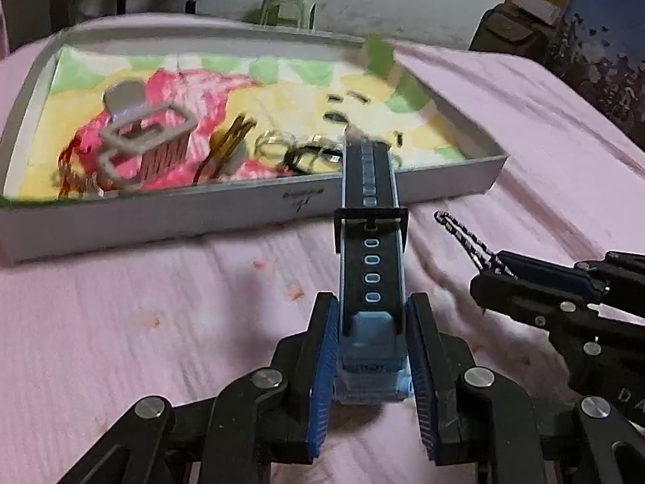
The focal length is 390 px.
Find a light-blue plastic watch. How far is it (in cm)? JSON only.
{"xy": [372, 353], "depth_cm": 11.1}
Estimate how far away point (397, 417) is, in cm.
14.6
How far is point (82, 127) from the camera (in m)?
0.21
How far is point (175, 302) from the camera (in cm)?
15.3
